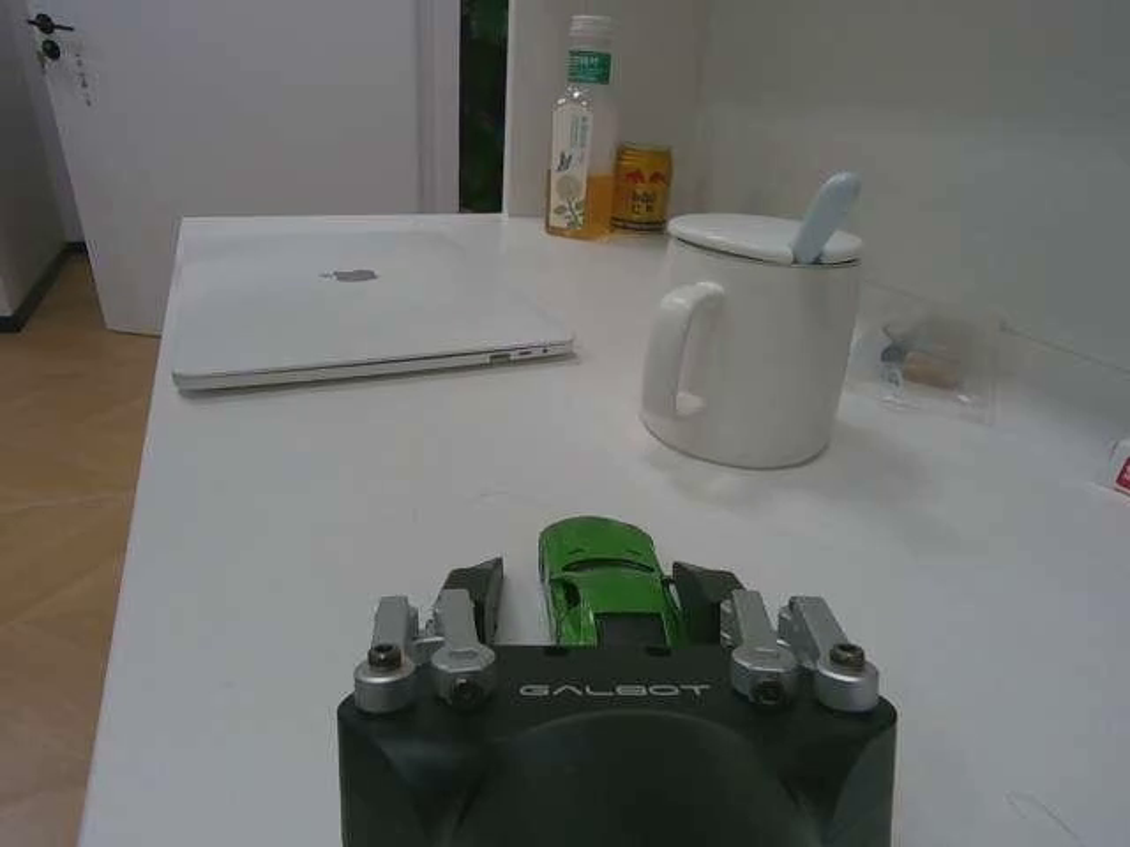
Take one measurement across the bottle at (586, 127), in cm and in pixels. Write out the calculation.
True size: about 6.2 cm
Opposite edges: (554, 126), (616, 128)
Apparent size = sqrt((616 - 554)^2 + (128 - 126)^2) = 62 px
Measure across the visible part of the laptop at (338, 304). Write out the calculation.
True size: about 21.2 cm
Opposite edges: (176, 318), (512, 290)
Apparent size = sqrt((512 - 176)^2 + (318 - 290)^2) = 337 px
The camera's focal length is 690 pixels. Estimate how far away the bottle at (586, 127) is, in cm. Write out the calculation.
Distance from the camera = focal length * true size / apparent size = 690 * 6.2 / 62 = 69.0 cm
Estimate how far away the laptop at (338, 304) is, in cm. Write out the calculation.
Distance from the camera = focal length * true size / apparent size = 690 * 21.2 / 337 = 43.4 cm
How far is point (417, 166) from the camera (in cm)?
227.6
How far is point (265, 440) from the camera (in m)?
0.30
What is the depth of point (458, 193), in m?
2.37
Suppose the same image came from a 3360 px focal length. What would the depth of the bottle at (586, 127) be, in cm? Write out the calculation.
Distance from the camera = focal length * true size / apparent size = 3360 * 6.2 / 62 = 336.0 cm
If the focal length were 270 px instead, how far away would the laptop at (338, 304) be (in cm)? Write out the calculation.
Distance from the camera = focal length * true size / apparent size = 270 * 21.2 / 337 = 17.0 cm
